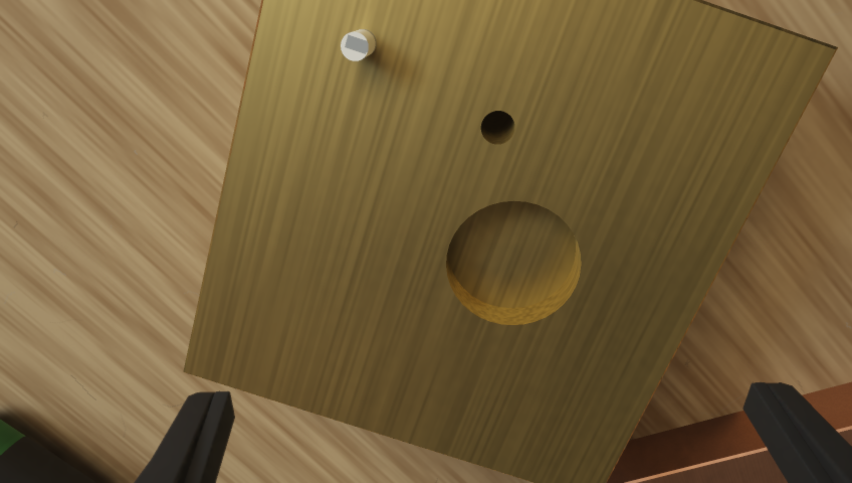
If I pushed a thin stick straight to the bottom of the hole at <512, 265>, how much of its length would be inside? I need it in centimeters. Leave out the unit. 0.8
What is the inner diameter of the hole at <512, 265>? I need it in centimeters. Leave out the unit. 2.5
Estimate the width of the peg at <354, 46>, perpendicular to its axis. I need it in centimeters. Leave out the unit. 0.4
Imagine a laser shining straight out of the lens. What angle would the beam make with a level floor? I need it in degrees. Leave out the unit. 69
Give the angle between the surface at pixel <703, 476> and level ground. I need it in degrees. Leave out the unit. 0
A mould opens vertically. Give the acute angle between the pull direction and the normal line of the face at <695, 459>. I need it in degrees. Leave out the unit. 89
